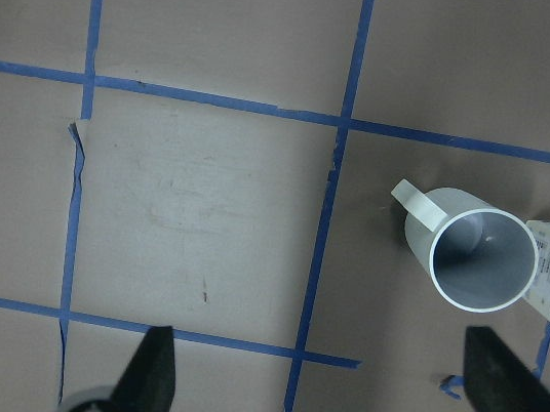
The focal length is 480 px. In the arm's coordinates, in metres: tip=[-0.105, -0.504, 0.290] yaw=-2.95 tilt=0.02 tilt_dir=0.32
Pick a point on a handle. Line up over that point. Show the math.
Handle: pixel (416, 202)
Going straight down, the gripper lands at: (298, 192)
Gap right in the image ≈ 0.091 m
Gap up in the image ≈ 0.004 m
Image right, in the arm's axes = (cos(yaw), sin(yaw)) = (cos(-2.95), sin(-2.95)) = (-0.982, -0.190)
Image up, in the arm's axes = (-sin(yaw), cos(yaw)) = (0.190, -0.982)
Move = gap right · image right + gap up · image up = 0.091 · (-0.982, -0.190) + 0.004 · (0.190, -0.982) = (-0.089, -0.021) m
Target = tip + move = (-0.105, -0.504) + (-0.089, -0.021) = (-0.194, -0.525) m
Distance to move = √((-0.089)² + (-0.021)²) = 0.091 m
Lined up to begin with (within 0.02 m)? 0.091 ≥ 0.02, so no
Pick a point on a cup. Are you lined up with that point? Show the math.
Cup: pixel (477, 252)
Going straight down, the gripper lands at: (298, 192)
Gap right in the image ≈ 0.168 m
Gap up in the image ≈ -0.059 m
Image right, in the arm's axes = (cos(yaw), sin(yaw)) = (cos(-2.95), sin(-2.95)) = (-0.982, -0.190)
Image up, in the arm's axes = (-sin(yaw), cos(yaw)) = (0.190, -0.982)
Move = gap right · image right + gap up · image up = 0.168 · (-0.982, -0.190) + (-0.059) · (0.190, -0.982) = (-0.176, 0.026) m
Target = tip + move = (-0.105, -0.504) + (-0.176, 0.026) = (-0.281, -0.478) m
Distance to move = √((-0.176)² + 0.026²) = 0.178 m
Lined up (within 0.02 m)? 0.178 ≥ 0.02, so no
